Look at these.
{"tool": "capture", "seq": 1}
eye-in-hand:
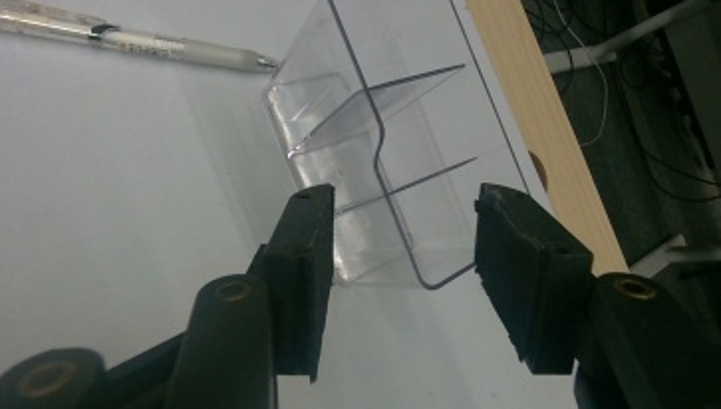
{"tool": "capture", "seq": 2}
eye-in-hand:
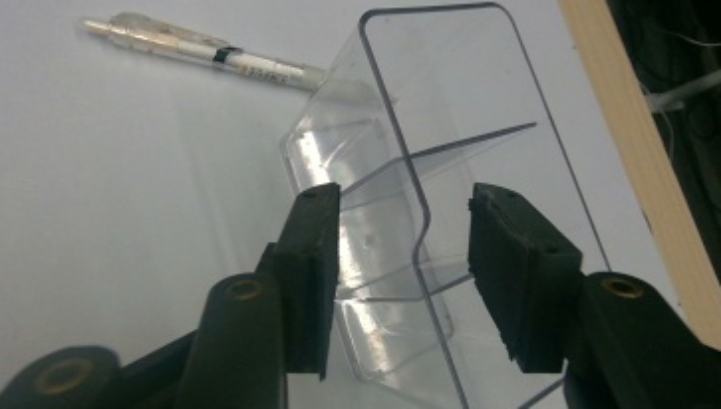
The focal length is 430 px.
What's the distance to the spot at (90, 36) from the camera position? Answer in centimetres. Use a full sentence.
The camera is separated from the spot at (90, 36) by 18.8 centimeters.

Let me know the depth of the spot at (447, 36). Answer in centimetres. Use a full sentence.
The spot at (447, 36) sits 15.4 centimeters from the camera.

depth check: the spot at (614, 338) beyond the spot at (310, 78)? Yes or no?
no

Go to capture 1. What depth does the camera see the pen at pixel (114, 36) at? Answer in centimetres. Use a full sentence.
Measured from the camera, the pen at pixel (114, 36) is 20.9 centimeters away.

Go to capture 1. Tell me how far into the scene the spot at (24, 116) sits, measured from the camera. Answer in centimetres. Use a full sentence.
From where the picture was taken, the spot at (24, 116) is about 19.6 centimeters away.

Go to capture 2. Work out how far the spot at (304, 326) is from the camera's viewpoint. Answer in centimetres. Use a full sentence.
The spot at (304, 326) appears at a camera distance of 7.5 centimeters.

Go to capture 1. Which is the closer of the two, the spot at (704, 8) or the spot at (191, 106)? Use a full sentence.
Measured from the camera, the closer of the spot at (704, 8) and the spot at (191, 106) is the spot at (191, 106).

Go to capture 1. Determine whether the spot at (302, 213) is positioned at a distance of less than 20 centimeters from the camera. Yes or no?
yes

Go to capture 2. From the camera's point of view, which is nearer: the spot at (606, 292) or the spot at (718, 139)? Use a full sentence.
Checking the spot at (606, 292) against the spot at (718, 139), the one with less depth is the spot at (606, 292).

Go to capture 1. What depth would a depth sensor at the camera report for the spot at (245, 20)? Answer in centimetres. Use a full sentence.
The distance between the lens and the spot at (245, 20) is 25.2 centimeters.

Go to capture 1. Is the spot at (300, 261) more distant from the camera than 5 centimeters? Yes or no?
yes

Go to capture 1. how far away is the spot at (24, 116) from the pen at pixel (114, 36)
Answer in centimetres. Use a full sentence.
Between the pen at pixel (114, 36) and the spot at (24, 116), the distance is 5.4 centimeters.

